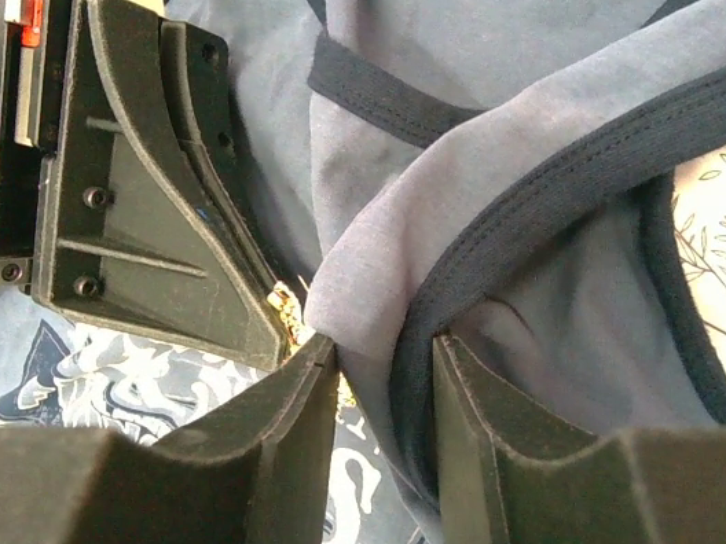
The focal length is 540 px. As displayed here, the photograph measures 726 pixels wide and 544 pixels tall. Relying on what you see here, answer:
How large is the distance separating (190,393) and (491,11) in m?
0.179

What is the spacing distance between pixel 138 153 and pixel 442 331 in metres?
0.100

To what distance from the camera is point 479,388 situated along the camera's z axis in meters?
0.096

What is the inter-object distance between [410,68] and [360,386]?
0.340 feet

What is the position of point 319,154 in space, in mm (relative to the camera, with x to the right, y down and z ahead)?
(-14, -37, 172)

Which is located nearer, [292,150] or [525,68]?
[525,68]

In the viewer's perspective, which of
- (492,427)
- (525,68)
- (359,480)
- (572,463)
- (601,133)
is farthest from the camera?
(359,480)

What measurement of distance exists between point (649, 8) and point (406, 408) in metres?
0.125

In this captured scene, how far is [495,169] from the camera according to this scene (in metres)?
0.139

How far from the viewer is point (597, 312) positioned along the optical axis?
139 mm

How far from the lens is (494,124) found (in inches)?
5.46

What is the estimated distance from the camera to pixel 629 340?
137mm

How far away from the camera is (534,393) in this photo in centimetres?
14.5

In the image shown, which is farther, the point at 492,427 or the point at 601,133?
the point at 601,133

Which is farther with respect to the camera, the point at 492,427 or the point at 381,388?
the point at 381,388

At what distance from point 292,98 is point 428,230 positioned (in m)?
0.087

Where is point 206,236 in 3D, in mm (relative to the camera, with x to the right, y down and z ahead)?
(-45, -10, 158)

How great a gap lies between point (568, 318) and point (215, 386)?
139 mm

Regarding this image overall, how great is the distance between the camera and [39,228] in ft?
0.548

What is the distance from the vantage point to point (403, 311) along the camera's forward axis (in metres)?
0.140

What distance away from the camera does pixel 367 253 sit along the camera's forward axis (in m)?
0.138

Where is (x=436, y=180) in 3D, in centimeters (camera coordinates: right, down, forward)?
(1.9, -2.4, 14.0)

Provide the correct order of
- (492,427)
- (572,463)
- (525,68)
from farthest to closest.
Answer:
(525,68) → (492,427) → (572,463)
